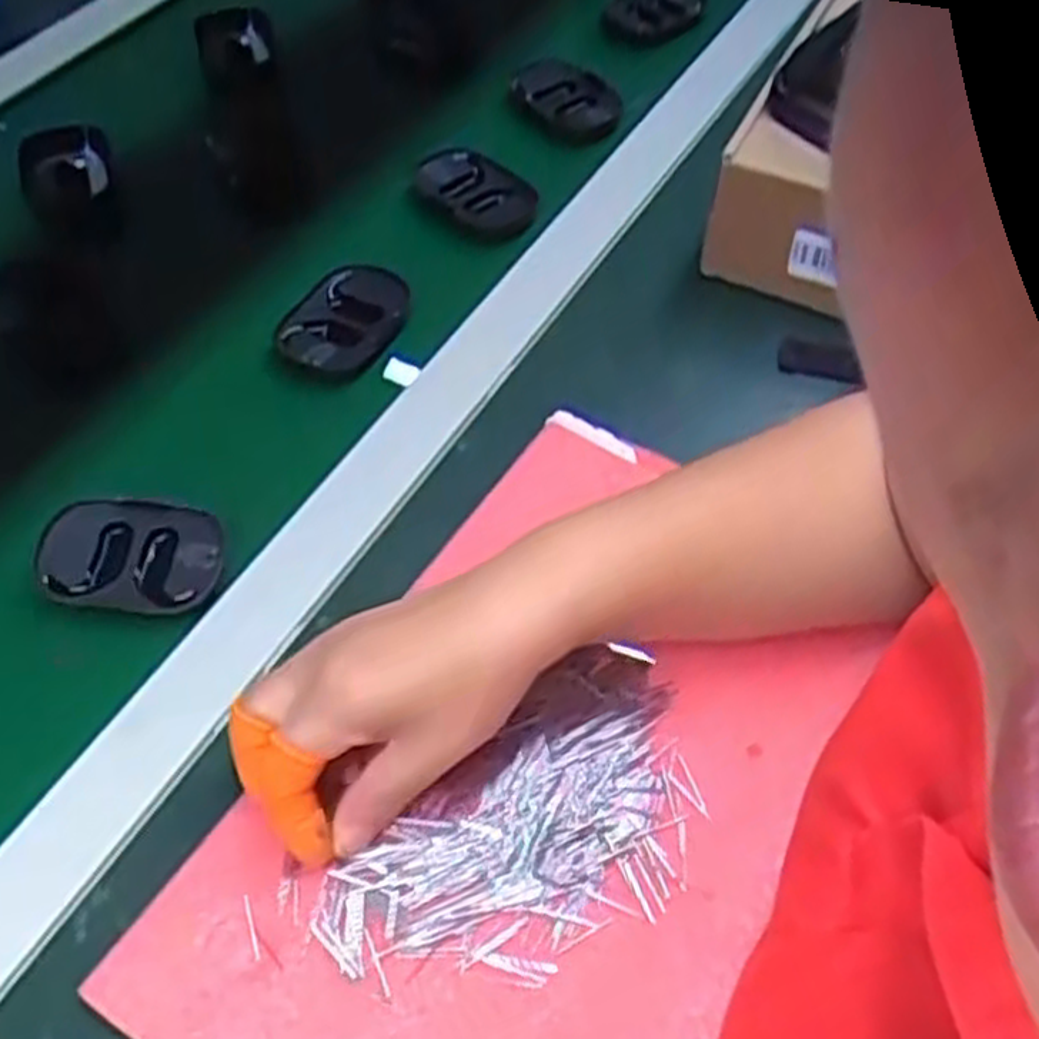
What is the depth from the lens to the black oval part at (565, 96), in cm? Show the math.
Edge pixels: (521, 67), (611, 133)
True size across the view ~ 8.1 cm
Size in pixels = sqrt((611 - 521)**2 + (133 - 67)**2) = 112 px
Focal length ~ 1090 px
Distance = focal length * true size / size in pixels = 1090 * 8.1 / 112 = 78.8 cm
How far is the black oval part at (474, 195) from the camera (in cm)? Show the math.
Edge pixels: (423, 159), (528, 228)
True size across the view ~ 8.3 cm
Size in pixels = sqrt((528 - 423)**2 + (228 - 159)**2) = 126 px
Distance = focal length * true size / size in pixels = 1090 * 8.3 / 126 = 71.8 cm
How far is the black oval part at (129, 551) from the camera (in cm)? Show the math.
Edge pixels: (37, 543), (224, 567)
True size across the view ~ 9.0 cm
Size in pixels = sqrt((224 - 37)**2 + (567 - 543)**2) = 189 px
Distance = focal length * true size / size in pixels = 1090 * 9.0 / 189 = 51.9 cm
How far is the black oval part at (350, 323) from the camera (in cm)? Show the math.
Edge pixels: (395, 273), (299, 369)
True size across the view ~ 7.9 cm
Size in pixels = sqrt((395 - 299)**2 + (369 - 273)**2) = 136 px
Distance = focal length * true size / size in pixels = 1090 * 7.9 / 136 = 63.3 cm
